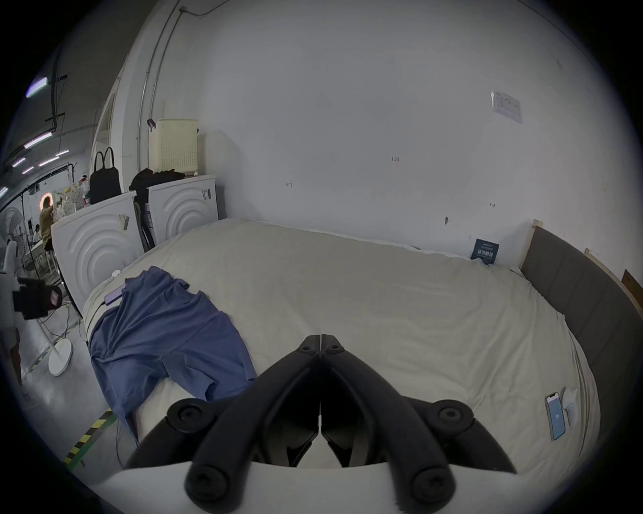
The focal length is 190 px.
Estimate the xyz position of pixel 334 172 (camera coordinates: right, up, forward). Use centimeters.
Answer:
(7.6, 49.8, 105.1)

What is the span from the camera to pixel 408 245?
3.446 ft

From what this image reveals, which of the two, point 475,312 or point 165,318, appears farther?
point 475,312

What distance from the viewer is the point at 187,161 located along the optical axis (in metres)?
1.15

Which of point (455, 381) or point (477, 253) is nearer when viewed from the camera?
point (455, 381)

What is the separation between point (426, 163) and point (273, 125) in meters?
0.98

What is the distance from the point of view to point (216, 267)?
655 millimetres

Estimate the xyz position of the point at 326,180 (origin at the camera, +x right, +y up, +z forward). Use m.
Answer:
(0.027, 0.460, 1.088)

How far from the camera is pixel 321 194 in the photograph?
1.13 metres

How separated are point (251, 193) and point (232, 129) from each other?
56.4 centimetres

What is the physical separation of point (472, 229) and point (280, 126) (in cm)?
134.9

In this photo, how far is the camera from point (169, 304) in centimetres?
44.5

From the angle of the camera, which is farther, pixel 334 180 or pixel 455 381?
pixel 334 180

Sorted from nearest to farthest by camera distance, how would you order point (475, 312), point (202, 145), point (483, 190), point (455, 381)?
1. point (455, 381)
2. point (475, 312)
3. point (483, 190)
4. point (202, 145)

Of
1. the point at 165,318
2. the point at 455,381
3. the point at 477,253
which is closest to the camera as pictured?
the point at 455,381

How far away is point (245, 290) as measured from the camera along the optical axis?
548 millimetres

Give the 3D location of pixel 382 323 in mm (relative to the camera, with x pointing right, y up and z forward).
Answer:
(155, -170, 452)

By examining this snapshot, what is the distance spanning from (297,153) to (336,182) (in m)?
0.32

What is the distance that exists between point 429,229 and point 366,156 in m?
0.55

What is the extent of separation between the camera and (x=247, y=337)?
0.39 metres

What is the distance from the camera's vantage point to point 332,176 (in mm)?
1064

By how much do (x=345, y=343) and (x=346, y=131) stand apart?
41.68 inches

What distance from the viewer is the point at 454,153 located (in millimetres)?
759
